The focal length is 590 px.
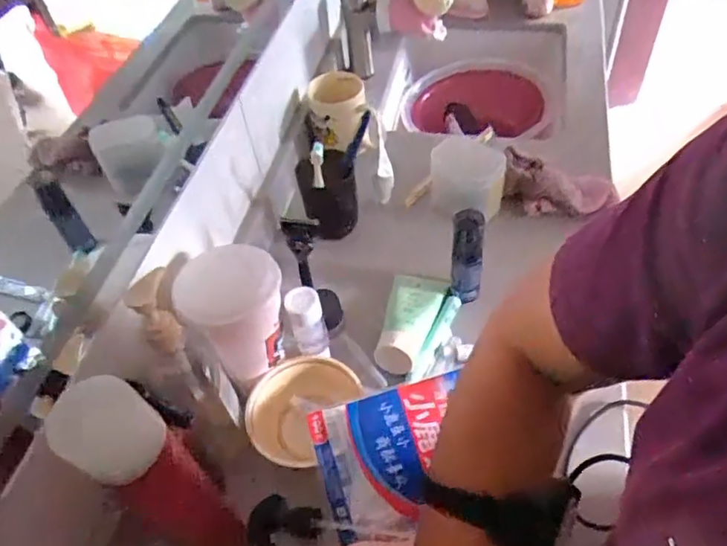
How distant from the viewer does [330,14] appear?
105.1 cm

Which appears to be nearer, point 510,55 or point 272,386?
point 272,386

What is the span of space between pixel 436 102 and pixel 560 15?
0.993ft

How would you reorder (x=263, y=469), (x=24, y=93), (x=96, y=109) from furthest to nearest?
(x=24, y=93)
(x=96, y=109)
(x=263, y=469)

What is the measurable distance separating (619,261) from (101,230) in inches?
30.76

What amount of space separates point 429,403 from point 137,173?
1.782ft

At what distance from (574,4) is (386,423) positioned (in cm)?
97.2

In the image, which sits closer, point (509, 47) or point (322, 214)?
point (322, 214)

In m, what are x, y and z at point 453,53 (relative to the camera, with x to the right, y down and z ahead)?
(0.170, -0.412, 1.118)

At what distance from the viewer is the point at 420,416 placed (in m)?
0.54

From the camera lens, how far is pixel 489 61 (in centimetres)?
113.3

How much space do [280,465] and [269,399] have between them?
92 mm

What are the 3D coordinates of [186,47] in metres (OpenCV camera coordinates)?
(-0.345, -0.439, 1.160)

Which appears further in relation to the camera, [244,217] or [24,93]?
[24,93]

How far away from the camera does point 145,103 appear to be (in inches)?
49.04

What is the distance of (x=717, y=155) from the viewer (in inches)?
9.79

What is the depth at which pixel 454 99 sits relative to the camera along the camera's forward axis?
1.13 m

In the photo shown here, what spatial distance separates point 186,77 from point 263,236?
599mm

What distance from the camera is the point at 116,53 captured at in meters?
2.08

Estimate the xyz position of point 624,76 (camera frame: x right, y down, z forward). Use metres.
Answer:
(0.827, -0.620, 1.881)

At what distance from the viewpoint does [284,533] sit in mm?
519

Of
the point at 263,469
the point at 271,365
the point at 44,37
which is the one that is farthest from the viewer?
the point at 44,37

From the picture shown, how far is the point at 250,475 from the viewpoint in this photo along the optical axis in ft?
1.72
